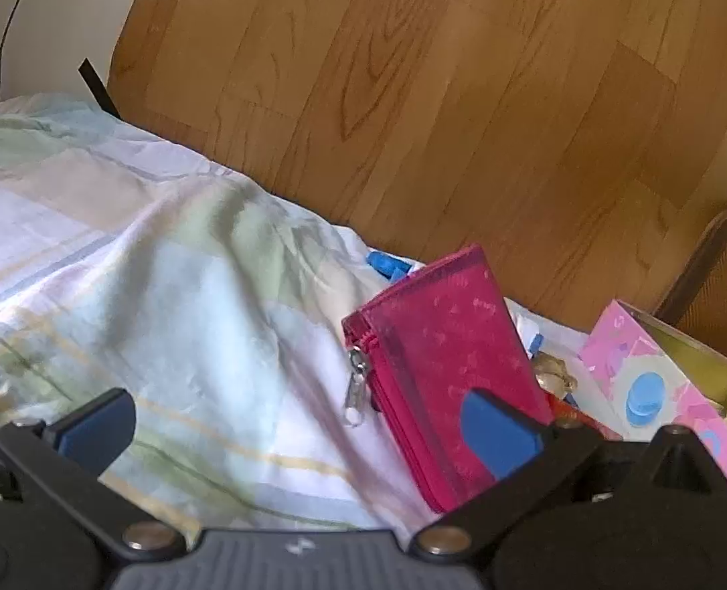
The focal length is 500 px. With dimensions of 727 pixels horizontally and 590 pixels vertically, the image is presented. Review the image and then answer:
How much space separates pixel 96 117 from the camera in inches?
18.36

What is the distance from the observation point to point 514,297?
558 mm

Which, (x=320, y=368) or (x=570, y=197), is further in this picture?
(x=570, y=197)

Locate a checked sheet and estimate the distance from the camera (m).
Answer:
(8, 261), 0.216 m

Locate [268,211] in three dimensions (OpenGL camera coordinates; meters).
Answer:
(-0.084, 0.074, -0.433)

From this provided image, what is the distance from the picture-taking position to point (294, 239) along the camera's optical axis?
39.9 centimetres

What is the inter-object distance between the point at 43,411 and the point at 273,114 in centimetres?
41.1

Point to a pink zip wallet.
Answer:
[443,361]

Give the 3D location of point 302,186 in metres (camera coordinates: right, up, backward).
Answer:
(-0.063, 0.113, -0.515)

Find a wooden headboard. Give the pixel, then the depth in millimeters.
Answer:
(443, 47), 448 millimeters

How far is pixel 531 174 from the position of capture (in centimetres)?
49.7

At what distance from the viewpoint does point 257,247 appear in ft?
1.166

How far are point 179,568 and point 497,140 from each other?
498 mm

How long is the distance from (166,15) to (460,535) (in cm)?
55.2

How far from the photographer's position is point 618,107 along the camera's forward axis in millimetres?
458

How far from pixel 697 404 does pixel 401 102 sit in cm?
38.2

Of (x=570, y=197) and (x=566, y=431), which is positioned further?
(x=570, y=197)

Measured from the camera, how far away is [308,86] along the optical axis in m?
0.472

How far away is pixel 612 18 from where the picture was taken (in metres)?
0.421
